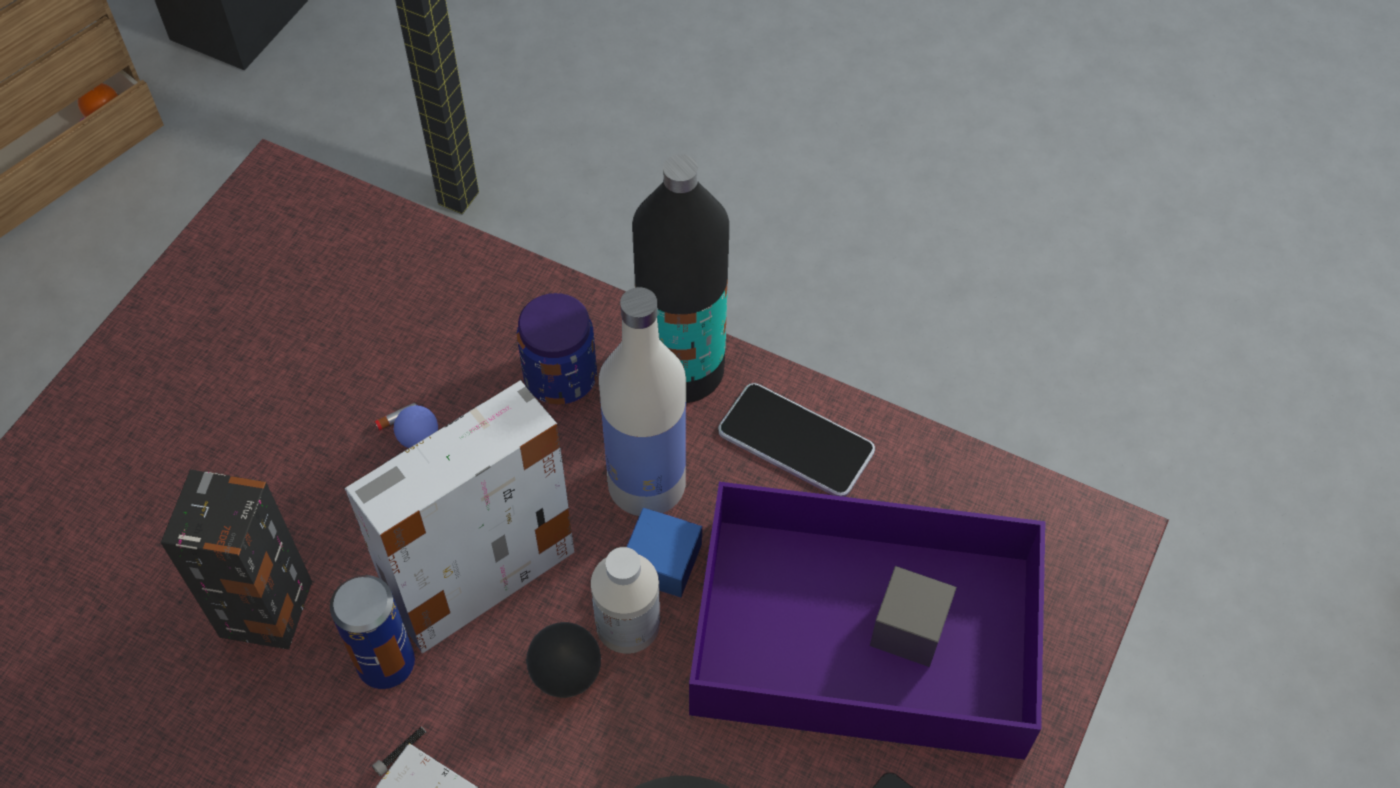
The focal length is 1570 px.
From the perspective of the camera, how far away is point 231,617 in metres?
1.395

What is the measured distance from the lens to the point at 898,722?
4.444ft

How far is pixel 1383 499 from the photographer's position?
261.0cm

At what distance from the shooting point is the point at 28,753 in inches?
54.53

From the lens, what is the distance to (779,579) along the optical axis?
147.7 centimetres

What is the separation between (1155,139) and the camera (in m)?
3.031

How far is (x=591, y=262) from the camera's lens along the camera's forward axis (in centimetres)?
286.3

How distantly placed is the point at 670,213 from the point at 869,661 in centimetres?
44.5

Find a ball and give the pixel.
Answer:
[563, 659]

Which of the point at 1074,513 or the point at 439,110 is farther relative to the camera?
the point at 439,110

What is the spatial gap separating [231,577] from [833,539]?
552mm

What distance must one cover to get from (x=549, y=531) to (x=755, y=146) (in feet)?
5.625

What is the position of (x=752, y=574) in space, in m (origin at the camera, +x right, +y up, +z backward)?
(0.049, -0.170, -1.480)

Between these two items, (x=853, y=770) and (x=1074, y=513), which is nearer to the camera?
(x=853, y=770)

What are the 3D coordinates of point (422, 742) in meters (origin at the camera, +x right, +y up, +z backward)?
(-0.246, -0.309, -1.393)

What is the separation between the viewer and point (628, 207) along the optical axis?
2933 millimetres

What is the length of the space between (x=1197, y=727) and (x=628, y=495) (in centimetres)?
129.6

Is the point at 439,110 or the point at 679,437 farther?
the point at 439,110

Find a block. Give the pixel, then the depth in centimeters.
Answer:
[912, 616], 139.5 centimeters
